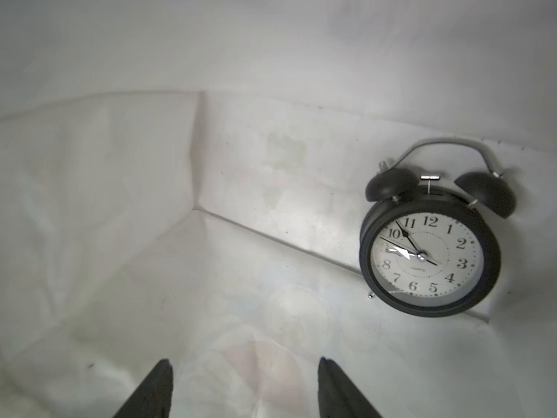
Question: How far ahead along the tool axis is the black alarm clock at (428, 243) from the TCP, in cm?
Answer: 10 cm

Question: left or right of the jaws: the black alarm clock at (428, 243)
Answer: right

